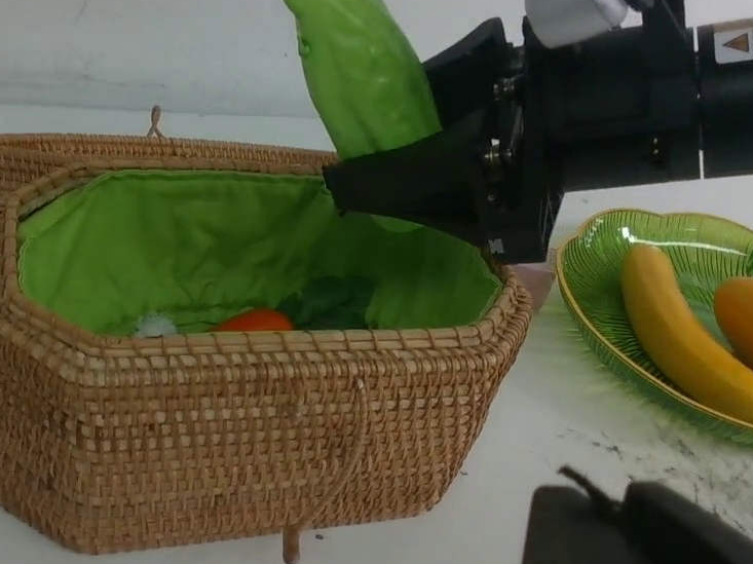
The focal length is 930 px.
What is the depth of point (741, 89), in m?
0.316
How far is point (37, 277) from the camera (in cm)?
44.9
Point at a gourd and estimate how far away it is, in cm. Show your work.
Pixel: (367, 69)
Endpoints: (305, 76), (409, 42)
Apparent size = √((409 - 305)² + (76 - 42)²) = 109 px
Actual size ≈ 4.5 cm
Depth = focal length · actual size / apparent size = 930 · 4.5 / 109 = 38.4 cm
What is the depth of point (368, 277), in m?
0.534
